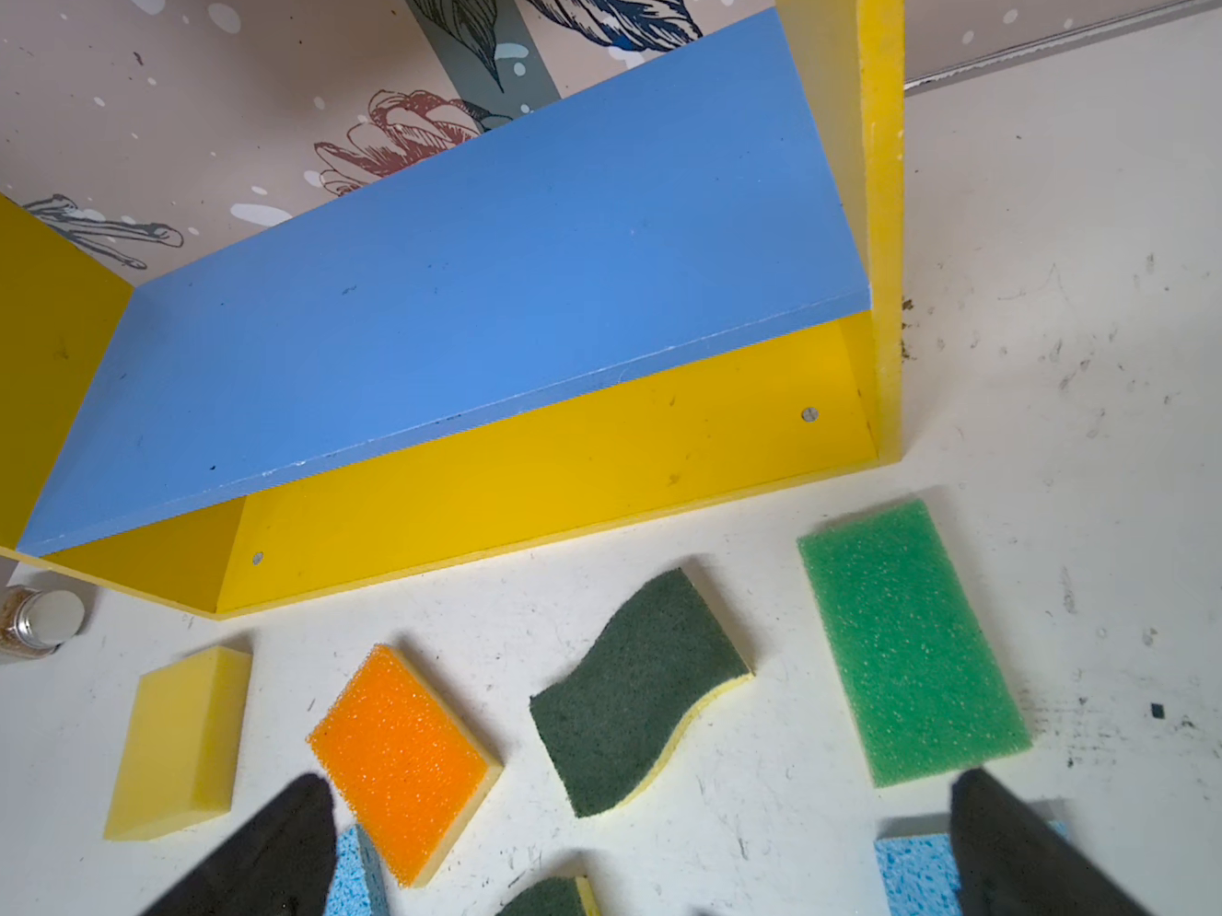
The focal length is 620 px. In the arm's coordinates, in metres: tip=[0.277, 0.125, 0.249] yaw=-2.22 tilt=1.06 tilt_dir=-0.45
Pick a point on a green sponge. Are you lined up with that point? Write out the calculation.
Green sponge: at (907, 639)
Going straight down, the gripper lands at: (809, 840)
Gap right in the image ≈ 0.059 m
Gap up in the image ≈ 0.076 m
Image right, in the arm's axes = (cos(yaw), sin(yaw)) = (cos(-2.22), sin(-2.22)) = (-0.605, -0.797)
Image up, in the arm's axes = (-sin(yaw), cos(yaw)) = (0.797, -0.605)
Move = gap right · image right + gap up · image up = 0.059 · (-0.605, -0.797) + 0.076 · (0.797, -0.605) = (0.025, -0.093) m
New position = tip + move = (0.277, 0.125) + (0.025, -0.093) = (0.302, 0.032) m
Length of the move = √(0.025² + (-0.093)²) = 0.096 m
Lined up (within 0.02 m)? 0.096 ≥ 0.02, so no
